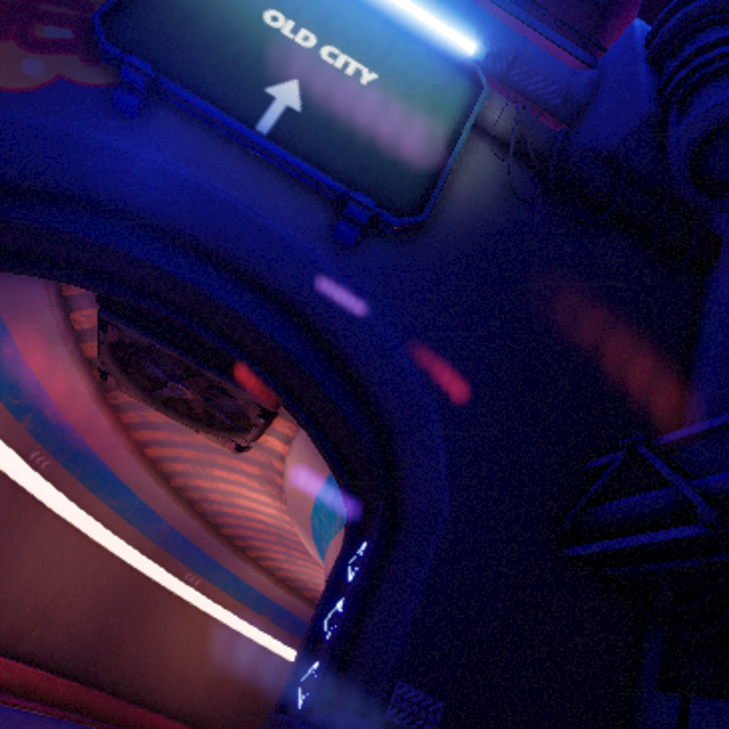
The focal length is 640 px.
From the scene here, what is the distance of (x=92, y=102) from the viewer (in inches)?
492

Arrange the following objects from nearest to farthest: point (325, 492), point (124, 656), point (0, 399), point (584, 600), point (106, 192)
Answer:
point (584, 600)
point (106, 192)
point (325, 492)
point (0, 399)
point (124, 656)

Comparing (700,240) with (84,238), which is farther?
(700,240)

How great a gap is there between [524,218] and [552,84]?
744 cm

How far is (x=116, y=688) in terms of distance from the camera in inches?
1396

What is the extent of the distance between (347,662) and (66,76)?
12.9m

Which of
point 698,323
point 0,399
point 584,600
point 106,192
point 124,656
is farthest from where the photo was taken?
point 124,656

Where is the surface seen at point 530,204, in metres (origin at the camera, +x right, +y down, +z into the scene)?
(4.02, -3.89, 15.91)

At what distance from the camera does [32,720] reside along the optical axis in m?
25.6

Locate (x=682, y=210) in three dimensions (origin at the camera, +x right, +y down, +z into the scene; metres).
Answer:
(8.30, -4.03, 17.31)

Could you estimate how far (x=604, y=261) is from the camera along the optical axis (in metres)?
16.1

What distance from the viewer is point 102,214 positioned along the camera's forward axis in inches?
570

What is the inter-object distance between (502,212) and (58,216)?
10.2 m

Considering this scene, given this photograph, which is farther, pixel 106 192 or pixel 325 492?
pixel 325 492

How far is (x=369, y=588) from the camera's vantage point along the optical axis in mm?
13492

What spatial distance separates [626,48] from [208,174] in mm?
14373

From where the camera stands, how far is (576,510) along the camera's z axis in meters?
12.4

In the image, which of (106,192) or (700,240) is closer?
(106,192)

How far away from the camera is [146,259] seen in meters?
14.5

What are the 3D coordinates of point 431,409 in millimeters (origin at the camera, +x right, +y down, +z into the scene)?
(1299, 915, 12794)

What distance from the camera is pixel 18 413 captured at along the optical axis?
2362 centimetres

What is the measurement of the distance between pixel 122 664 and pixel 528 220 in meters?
34.0

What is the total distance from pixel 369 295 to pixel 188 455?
18.2 metres
